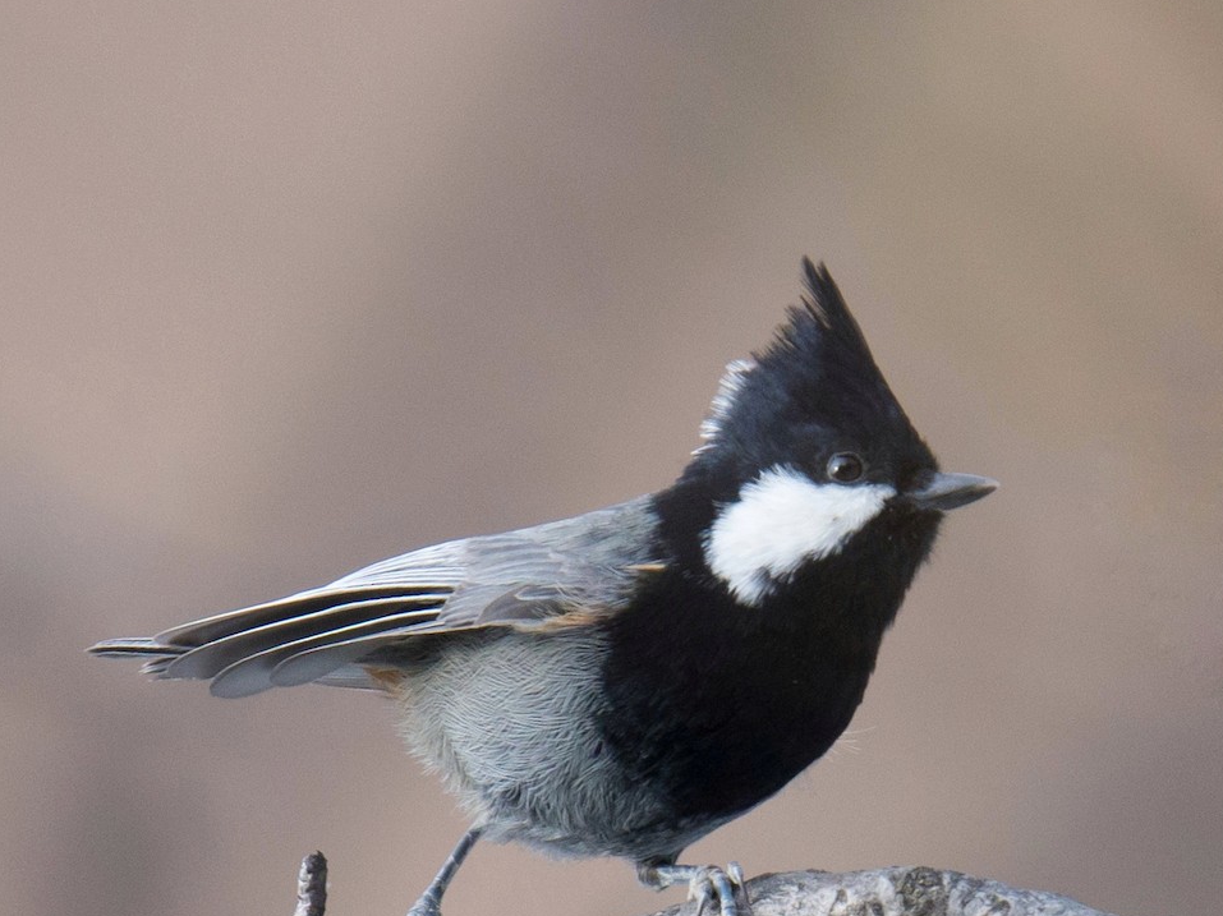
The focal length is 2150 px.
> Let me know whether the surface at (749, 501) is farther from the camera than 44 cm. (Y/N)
N
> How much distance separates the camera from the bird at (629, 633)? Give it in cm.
23 cm
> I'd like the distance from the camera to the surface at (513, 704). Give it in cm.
24 cm
